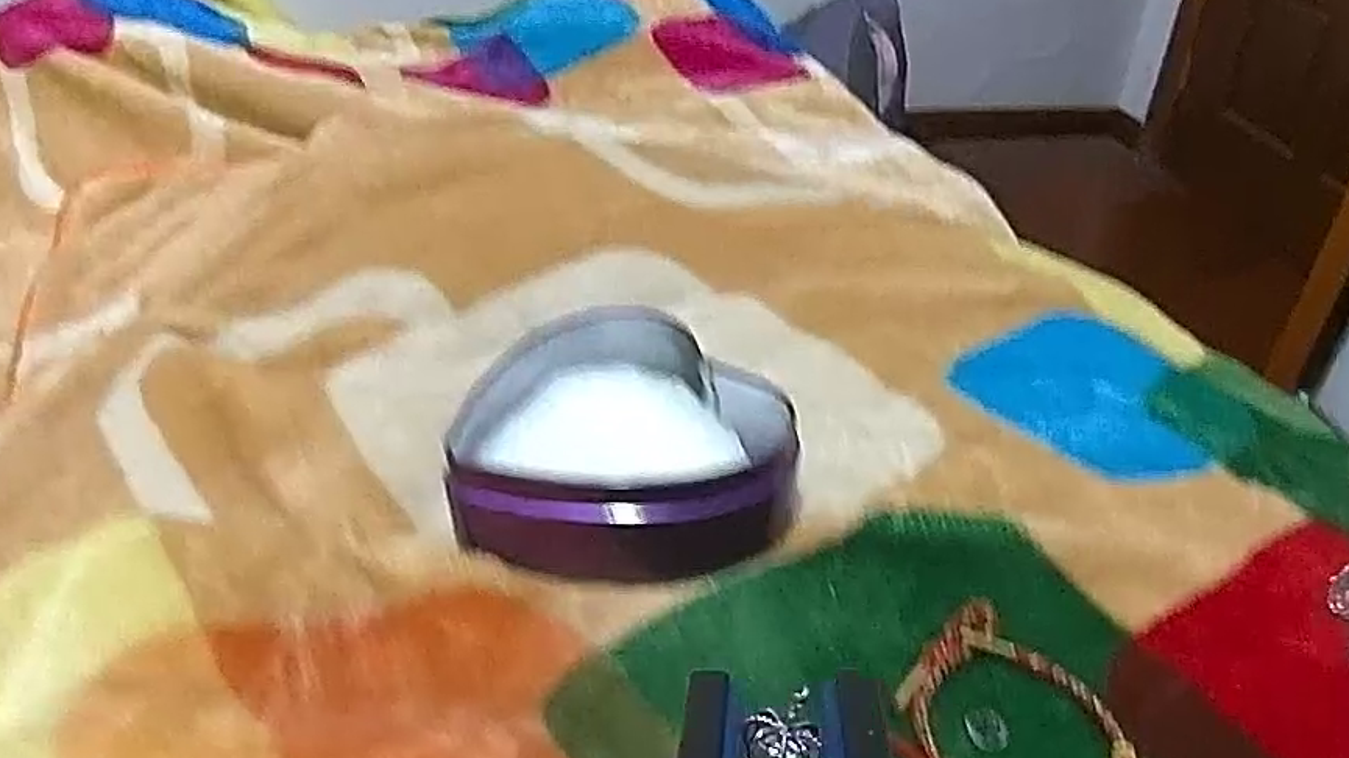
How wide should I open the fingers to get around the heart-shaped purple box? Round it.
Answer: roughly 10 centimetres
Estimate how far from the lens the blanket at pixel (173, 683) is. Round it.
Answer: roughly 18 centimetres
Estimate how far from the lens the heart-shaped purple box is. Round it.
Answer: roughly 25 centimetres
